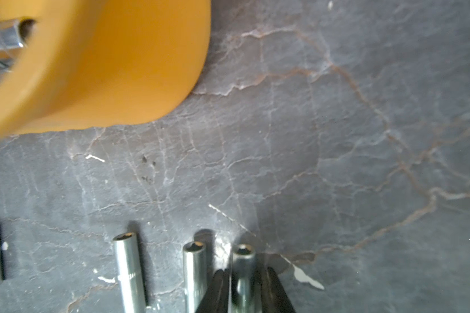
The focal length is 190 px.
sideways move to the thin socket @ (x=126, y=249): Left 0.067 m.
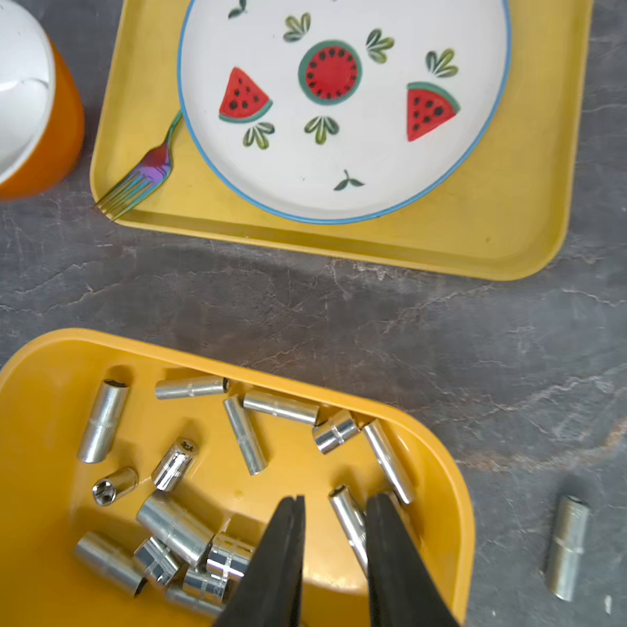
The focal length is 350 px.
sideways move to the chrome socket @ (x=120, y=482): Left 0.135 m.
